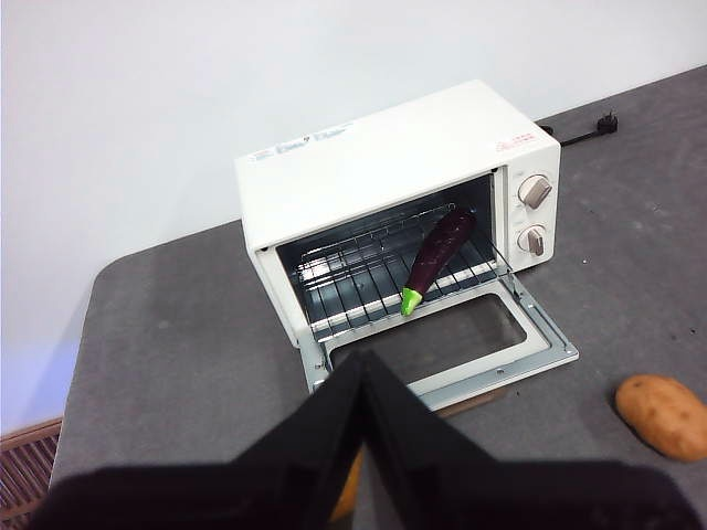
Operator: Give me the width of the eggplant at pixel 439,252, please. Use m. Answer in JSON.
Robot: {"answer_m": 0.036}
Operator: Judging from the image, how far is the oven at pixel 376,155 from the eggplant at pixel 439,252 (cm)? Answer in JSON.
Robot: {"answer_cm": 14.0}
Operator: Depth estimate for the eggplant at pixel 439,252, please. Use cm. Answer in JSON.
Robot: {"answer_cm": 60.0}
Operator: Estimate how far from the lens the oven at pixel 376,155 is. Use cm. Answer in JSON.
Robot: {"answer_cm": 60.4}
